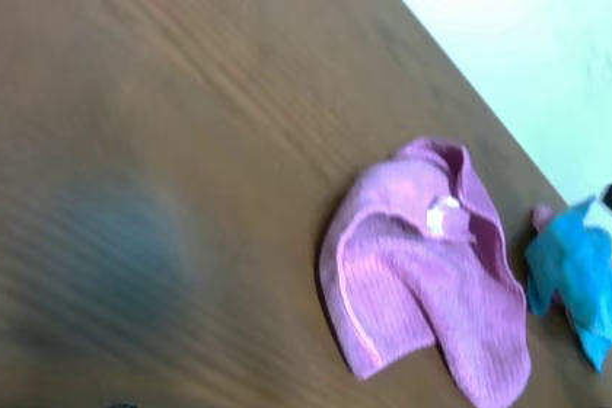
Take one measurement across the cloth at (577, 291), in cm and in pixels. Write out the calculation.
Real size ≈ 20.0 cm
Edge pixels: (566, 212), (587, 357)
Apparent size = √((587 - 566)² + (357 - 212)²) = 147 px
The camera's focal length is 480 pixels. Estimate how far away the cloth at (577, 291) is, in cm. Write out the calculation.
Depth = focal length · real size / apparent size = 480 · 20.0 / 147 = 65.3 cm
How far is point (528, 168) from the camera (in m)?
0.714
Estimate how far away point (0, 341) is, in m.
0.181
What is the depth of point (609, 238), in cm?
68.0
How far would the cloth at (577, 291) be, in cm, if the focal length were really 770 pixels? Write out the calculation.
Depth = focal length · real size / apparent size = 770 · 20.0 / 147 = 104.8 cm
